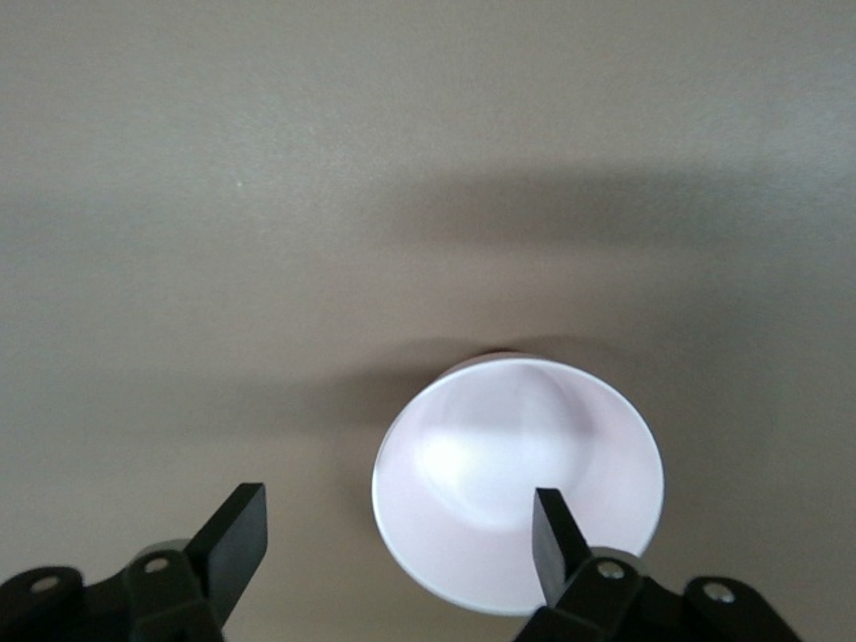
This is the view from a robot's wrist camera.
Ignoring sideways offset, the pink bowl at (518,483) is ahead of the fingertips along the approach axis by 9 cm.
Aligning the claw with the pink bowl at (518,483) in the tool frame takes 5 cm to the right and 2 cm down.
